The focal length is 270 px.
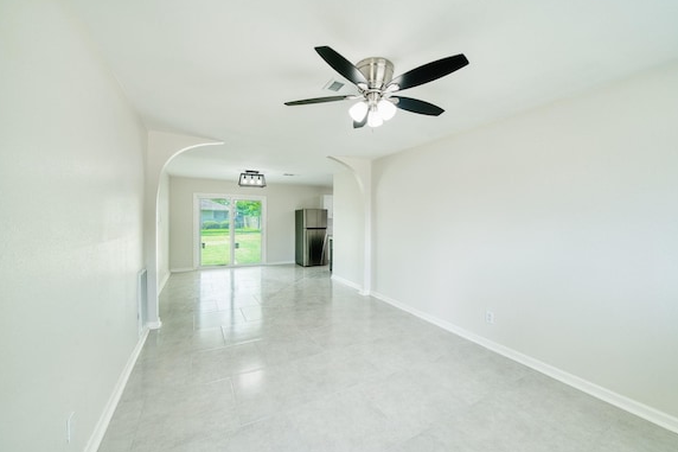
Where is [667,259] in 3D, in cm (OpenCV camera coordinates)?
(219, 22, 175)

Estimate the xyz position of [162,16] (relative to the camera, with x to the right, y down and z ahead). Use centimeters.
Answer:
(-89, -107, 137)

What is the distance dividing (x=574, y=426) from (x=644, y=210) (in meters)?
1.55

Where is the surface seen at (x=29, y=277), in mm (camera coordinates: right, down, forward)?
(-1155, 187, 1044)

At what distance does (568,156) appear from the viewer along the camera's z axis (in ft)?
7.22

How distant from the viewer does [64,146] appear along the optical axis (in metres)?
1.27

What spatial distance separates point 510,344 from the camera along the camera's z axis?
2684 mm

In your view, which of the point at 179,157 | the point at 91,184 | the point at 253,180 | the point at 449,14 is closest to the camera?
the point at 449,14

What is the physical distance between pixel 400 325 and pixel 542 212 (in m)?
2.06

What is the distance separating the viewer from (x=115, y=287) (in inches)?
82.0

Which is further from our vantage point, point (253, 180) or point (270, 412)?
point (253, 180)

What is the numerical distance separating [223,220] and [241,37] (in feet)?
21.4

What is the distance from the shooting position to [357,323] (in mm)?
3578

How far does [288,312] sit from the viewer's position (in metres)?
4.01

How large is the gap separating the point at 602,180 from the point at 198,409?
344 centimetres

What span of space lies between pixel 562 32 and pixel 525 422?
2.42 metres

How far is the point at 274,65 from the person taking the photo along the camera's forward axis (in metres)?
1.79

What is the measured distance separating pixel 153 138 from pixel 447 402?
3991 millimetres

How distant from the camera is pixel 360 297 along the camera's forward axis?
476 cm

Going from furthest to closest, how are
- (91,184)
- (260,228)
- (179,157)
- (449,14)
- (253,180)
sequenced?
(260,228), (253,180), (179,157), (91,184), (449,14)

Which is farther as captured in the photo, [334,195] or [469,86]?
[334,195]

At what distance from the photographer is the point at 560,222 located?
227cm

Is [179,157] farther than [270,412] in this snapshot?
Yes
